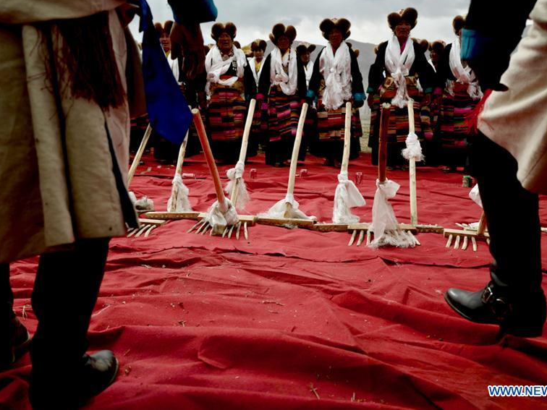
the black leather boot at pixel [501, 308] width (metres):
0.13
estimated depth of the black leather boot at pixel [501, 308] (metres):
1.62
